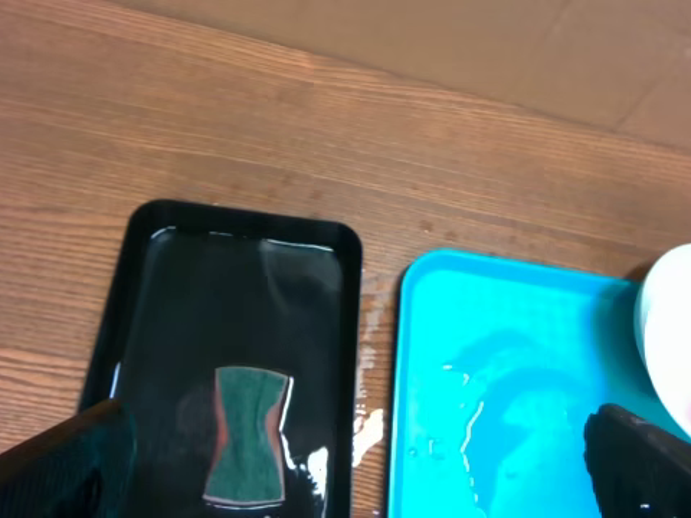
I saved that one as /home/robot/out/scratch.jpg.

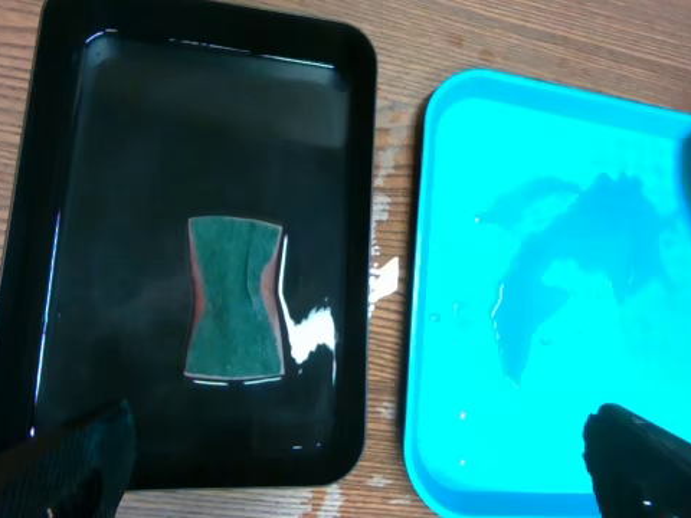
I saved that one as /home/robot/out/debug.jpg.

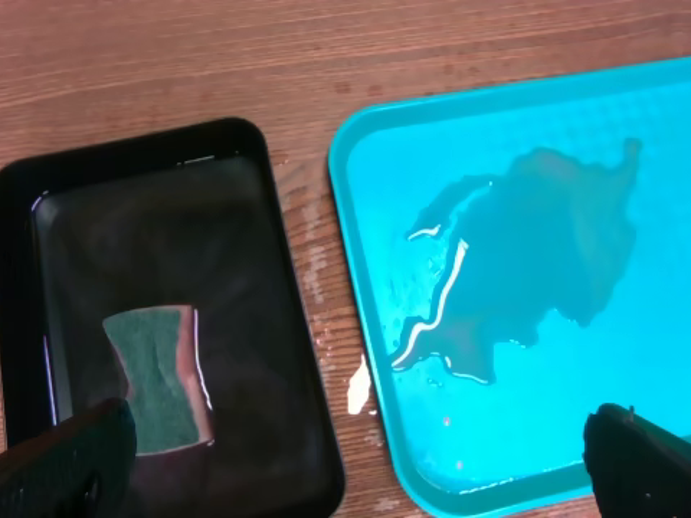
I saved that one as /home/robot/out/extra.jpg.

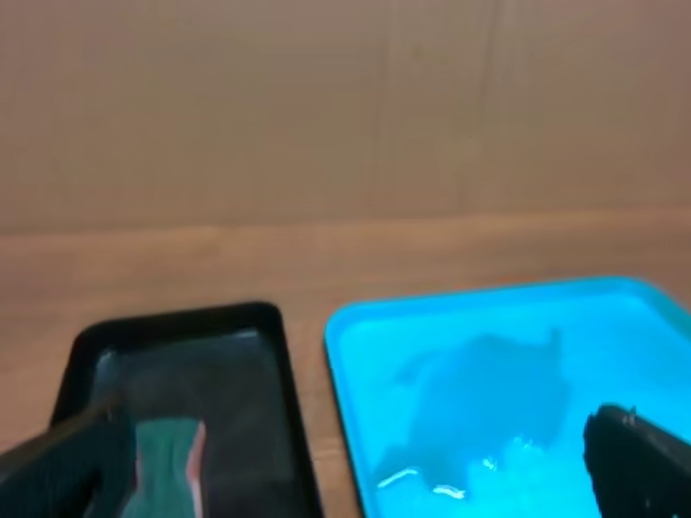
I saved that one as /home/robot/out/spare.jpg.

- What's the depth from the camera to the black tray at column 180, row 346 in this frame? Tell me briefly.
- Its depth is about 18.7 in.
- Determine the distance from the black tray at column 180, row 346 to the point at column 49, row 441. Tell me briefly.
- Around 16.6 in, point to point.
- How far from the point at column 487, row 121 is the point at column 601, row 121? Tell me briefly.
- Looks like 7.2 in.
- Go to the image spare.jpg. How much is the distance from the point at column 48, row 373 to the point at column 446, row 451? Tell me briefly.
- Somewhere around 14.8 in.
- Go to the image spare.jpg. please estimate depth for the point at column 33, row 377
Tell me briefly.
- Approximately 17.5 in.
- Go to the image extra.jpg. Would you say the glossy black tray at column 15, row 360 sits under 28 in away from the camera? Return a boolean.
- True
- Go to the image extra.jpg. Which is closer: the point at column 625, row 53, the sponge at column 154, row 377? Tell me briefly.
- It's the sponge at column 154, row 377.
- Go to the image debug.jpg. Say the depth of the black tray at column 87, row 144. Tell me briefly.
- Around 11.3 in.
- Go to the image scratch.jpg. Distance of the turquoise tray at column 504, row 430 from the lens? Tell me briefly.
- I'd estimate 15.3 in.
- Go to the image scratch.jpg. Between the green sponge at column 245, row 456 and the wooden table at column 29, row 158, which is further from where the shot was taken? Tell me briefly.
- The wooden table, by depth.
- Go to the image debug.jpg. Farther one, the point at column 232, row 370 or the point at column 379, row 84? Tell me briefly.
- That's the point at column 379, row 84.
